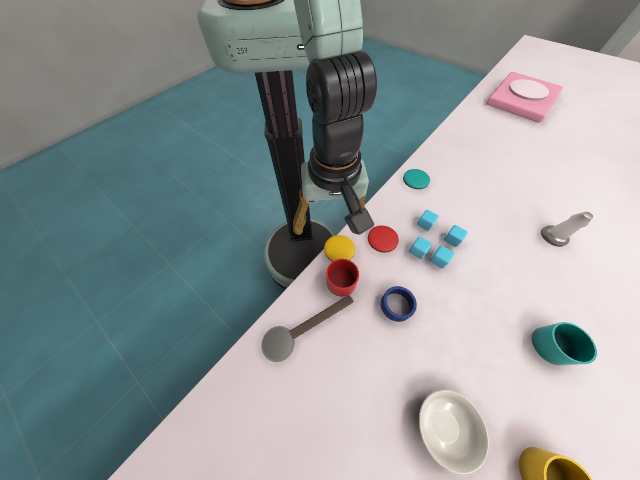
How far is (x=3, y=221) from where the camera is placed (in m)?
1.685

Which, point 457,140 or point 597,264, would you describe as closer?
point 597,264

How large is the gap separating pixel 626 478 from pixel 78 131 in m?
3.520

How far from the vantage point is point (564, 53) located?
1.010m

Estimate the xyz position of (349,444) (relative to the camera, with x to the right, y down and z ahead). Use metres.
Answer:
(0.047, 0.326, 0.378)

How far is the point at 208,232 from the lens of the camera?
1602 millimetres

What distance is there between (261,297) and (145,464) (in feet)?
3.281

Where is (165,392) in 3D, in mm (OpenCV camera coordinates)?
(-744, 735, 1142)

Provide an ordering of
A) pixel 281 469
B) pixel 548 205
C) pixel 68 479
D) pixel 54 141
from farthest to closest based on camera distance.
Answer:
pixel 54 141
pixel 68 479
pixel 548 205
pixel 281 469

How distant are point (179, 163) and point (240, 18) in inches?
75.46

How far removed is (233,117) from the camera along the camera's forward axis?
225.6 centimetres

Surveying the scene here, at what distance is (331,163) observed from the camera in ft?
0.887

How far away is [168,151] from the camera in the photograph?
6.654 feet

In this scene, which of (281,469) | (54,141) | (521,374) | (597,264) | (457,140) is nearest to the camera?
(281,469)

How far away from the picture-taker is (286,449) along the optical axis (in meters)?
0.376

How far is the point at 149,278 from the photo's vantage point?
1.442m

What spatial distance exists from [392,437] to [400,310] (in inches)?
8.14

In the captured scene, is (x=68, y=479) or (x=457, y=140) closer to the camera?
(x=457, y=140)

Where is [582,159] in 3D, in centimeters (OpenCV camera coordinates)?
(76.2, -23.4, 68.9)

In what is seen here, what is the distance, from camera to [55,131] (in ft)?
6.802

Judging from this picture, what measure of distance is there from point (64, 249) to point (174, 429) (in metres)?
1.868

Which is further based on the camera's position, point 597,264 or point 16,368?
point 16,368

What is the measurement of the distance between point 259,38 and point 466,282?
1.960 ft
